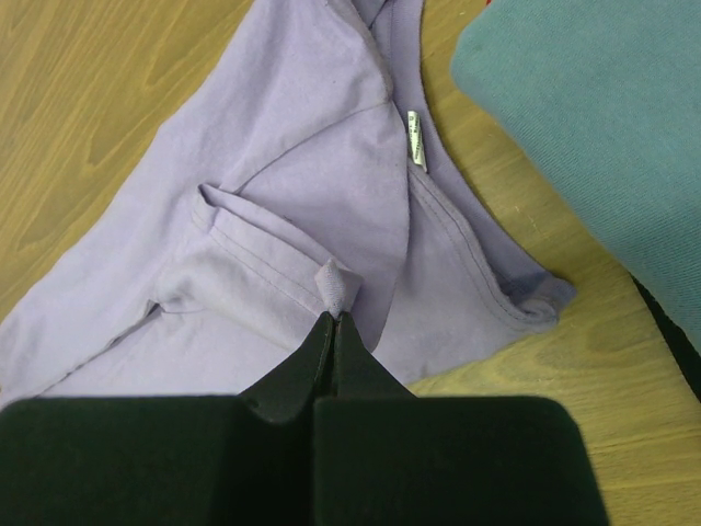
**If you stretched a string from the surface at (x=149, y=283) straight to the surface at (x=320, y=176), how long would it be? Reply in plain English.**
Around 7.4 inches.

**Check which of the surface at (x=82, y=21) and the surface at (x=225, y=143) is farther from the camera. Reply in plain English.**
The surface at (x=82, y=21) is further.

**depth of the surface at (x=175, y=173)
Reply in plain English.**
Depth: 11.4 inches.

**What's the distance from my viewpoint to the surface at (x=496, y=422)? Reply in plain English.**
Roughly 1.3 inches.

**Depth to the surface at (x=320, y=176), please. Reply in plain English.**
I'd estimate 9.6 inches.

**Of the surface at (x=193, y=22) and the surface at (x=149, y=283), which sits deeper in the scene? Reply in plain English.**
The surface at (x=149, y=283) is farther.

